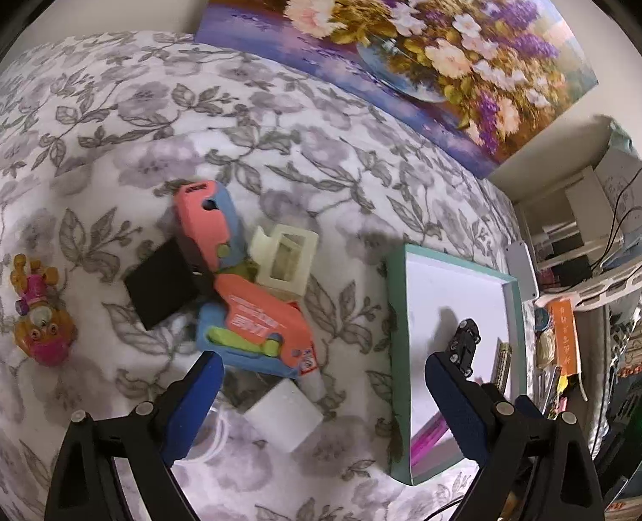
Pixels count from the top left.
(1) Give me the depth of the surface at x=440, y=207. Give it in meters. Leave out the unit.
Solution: 0.343
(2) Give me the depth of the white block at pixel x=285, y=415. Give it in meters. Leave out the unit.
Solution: 0.145
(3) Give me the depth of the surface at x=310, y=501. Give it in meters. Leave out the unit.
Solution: 0.146
